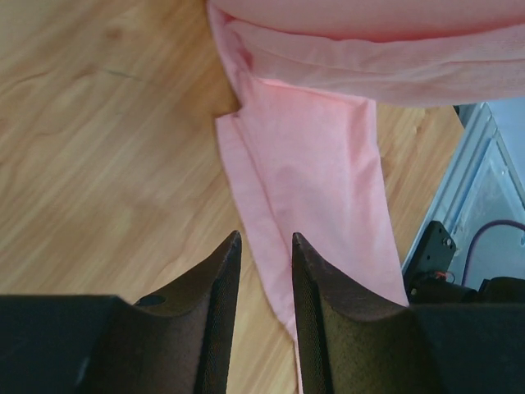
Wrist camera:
the pink cloth near 299,152 left/right from fingers: right 27 mm
forward TCP travel left to the pink cloth near 299,152: 125 mm
